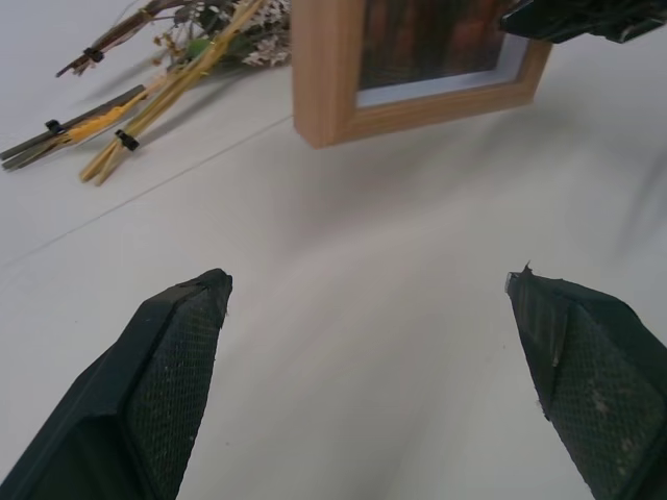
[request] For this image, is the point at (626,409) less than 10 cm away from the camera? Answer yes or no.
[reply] Yes
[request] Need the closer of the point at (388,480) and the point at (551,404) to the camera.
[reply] The point at (551,404)
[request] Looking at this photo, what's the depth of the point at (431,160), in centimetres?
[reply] 28.3 cm
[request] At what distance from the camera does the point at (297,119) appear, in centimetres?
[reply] 19.9 cm
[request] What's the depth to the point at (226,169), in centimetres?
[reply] 27.0 cm
